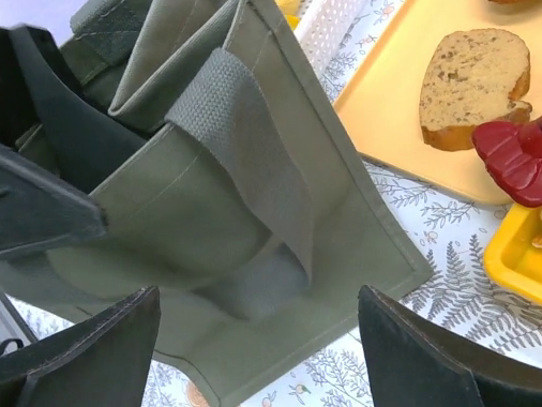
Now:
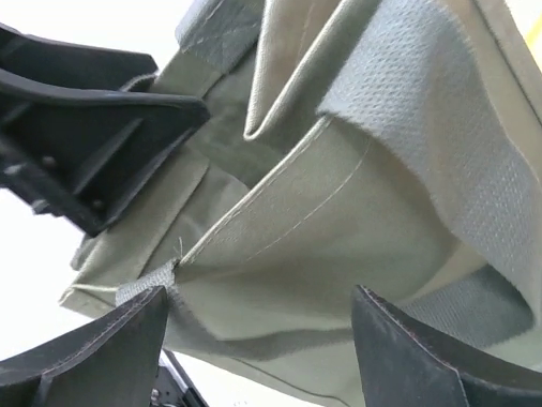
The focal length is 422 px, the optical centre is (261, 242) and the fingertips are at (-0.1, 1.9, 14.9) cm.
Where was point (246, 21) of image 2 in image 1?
[135, 27]
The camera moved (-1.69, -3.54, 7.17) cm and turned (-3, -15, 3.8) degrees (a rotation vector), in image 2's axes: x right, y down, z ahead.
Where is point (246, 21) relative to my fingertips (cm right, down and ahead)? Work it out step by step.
Same point in image 1: (135, 27)
Lens distortion: too large to triangulate
Depth ≈ 19.6 cm
Right of the camera = (x − centre x) × depth ÷ focal length = (246 − 261) × 19.6 ÷ 422 = -0.7 cm
Down from the camera = (y − centre y) × depth ÷ focal length = (21 − 242) × 19.6 ÷ 422 = -10.3 cm
Offset = (right, down, depth) − fingertips = (-0.7, -10.3, 19.6) − (-0.1, 1.9, 14.9) = (-0.6, -12.2, 4.7) cm
Would closing now pinch that exact spot? no
